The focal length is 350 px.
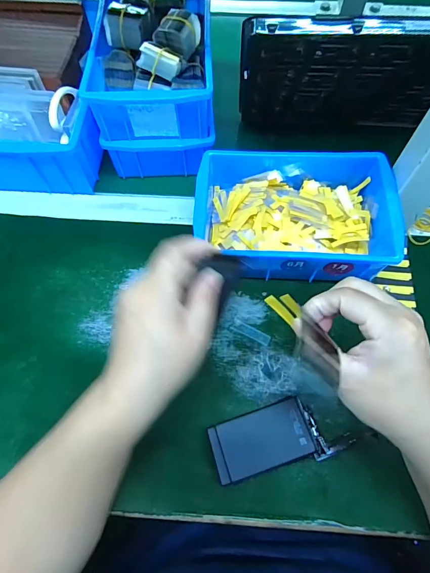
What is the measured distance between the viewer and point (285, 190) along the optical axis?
0.411 metres

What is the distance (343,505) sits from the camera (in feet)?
0.969

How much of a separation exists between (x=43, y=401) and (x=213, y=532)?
0.202 metres

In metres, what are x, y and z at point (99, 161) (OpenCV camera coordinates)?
(-0.151, -0.163, 0.455)

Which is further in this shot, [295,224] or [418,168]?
[295,224]

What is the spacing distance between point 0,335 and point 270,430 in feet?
0.947

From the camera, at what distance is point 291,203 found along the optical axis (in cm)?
39.2

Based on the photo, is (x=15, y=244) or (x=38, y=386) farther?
(x=15, y=244)

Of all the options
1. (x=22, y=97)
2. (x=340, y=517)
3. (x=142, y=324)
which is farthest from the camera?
(x=22, y=97)

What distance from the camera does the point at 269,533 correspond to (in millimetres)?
325

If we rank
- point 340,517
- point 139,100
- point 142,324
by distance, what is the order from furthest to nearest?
1. point 139,100
2. point 340,517
3. point 142,324

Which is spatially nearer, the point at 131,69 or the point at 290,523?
the point at 290,523

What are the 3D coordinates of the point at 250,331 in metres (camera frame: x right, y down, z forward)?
(0.037, 0.047, 0.362)

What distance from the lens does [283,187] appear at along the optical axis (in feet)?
1.344

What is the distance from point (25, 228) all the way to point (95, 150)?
0.130m

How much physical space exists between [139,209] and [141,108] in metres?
0.114

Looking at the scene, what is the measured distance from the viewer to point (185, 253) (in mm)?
245

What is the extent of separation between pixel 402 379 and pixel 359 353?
0.091 feet

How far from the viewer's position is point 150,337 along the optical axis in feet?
0.729

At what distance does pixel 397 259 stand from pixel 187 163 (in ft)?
0.868

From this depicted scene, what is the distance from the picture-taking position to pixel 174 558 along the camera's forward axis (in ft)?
1.026

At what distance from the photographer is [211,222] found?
0.398 meters

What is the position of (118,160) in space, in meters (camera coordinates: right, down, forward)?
(-0.118, -0.154, 0.426)
